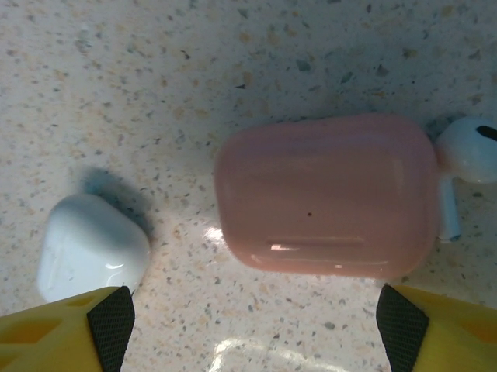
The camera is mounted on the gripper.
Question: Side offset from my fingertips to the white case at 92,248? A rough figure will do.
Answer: Left: 6 cm.

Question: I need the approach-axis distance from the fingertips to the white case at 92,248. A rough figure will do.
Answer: 2 cm.

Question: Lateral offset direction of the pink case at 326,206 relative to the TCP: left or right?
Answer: Right.

